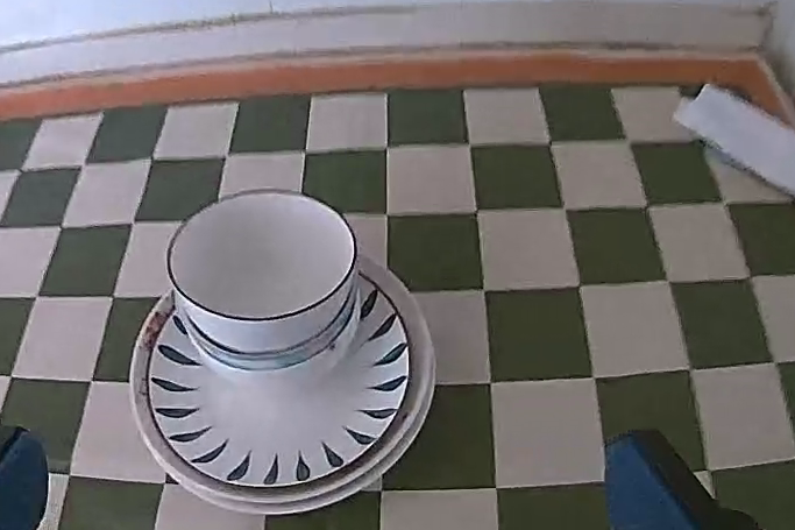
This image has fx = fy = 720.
Which side edge, left or right, would the patterned plate @ (247, 437) leave the frame through if it took the shortest horizontal path out?
(A) right
(B) left

(B) left

Is a right pan the correct fix for the patterned plate @ (247, 437) being off-centre?
(A) no
(B) yes

(A) no

